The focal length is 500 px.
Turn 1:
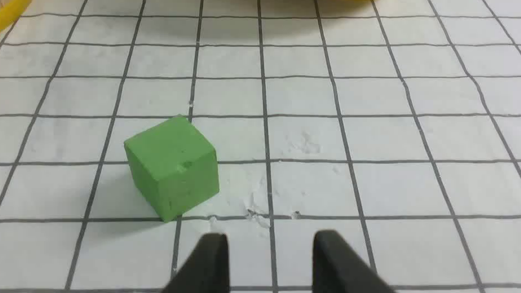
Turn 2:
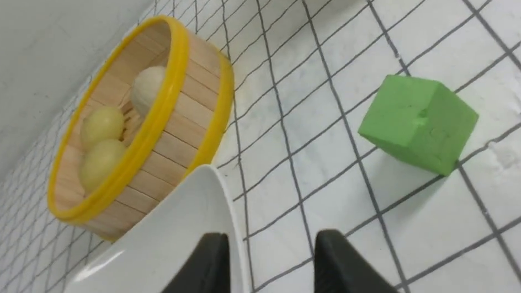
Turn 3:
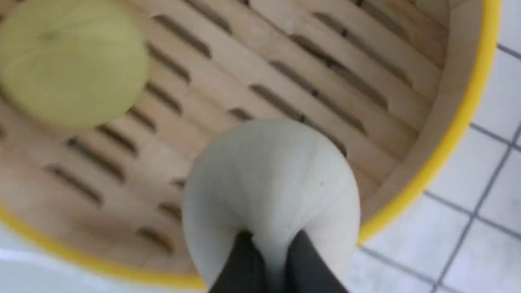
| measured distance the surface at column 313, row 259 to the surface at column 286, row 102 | 0.13m |
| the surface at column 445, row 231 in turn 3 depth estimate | 0.26m |
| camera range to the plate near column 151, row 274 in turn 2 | 0.40m |
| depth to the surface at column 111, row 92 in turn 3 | 0.21m |
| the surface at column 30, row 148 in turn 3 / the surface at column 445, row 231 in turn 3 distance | 0.20m |
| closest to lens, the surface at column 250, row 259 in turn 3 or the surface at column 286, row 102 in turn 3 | the surface at column 250, row 259 in turn 3 |
